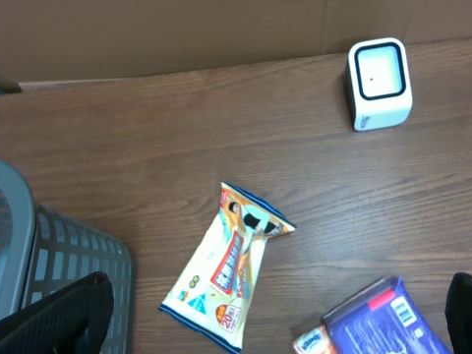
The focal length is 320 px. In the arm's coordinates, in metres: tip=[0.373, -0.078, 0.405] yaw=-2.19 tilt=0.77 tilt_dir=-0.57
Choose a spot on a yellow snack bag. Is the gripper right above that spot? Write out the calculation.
Yellow snack bag: at (209, 295)
Going straight down, the gripper lands at: (285, 282)
Error right in the picture ≈ -0.109 m
Error up in the picture ≈ -0.019 m
Picture right, in the arm's axes = (cos(yaw), sin(yaw)) = (cos(-2.19), sin(-2.19)) = (-0.580, -0.814)
Picture up, in the arm's axes = (-sin(yaw), cos(yaw)) = (0.814, -0.580)
Move = error right × picture right + error up × picture up = -0.109 × (-0.580, -0.814) + (-0.019) × (0.814, -0.580) = (0.048, 0.100) m
Goal = tip + move = (0.373, -0.078) + (0.048, 0.100) = (0.421, 0.022) m
Length of the move = √(0.048² + 0.100²) = 0.111 m
Lined up (within 0.02 m)? 0.111 ≥ 0.02, so no
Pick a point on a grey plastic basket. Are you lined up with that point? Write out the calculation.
Grey plastic basket: at (29, 250)
Going straight down, the gripper lands at: (285, 282)
Error right in the picture ≈ -0.198 m
Error up in the picture ≈ 0.023 m
Picture right, in the arm's axes = (cos(yaw), sin(yaw)) = (cos(-2.19), sin(-2.19)) = (-0.580, -0.814)
Picture up, in the arm's axes = (-sin(yaw), cos(yaw)) = (0.814, -0.580)
Move = error right × picture right + error up × picture up = -0.198 × (-0.580, -0.814) + 0.023 × (0.814, -0.580) = (0.134, 0.148) m
Goal = tip + move = (0.373, -0.078) + (0.134, 0.148) = (0.507, 0.070) m
Length of the move = √(0.134² + 0.148²) = 0.200 m
Lined up (within 0.02 m)? 0.200 ≥ 0.02, so no
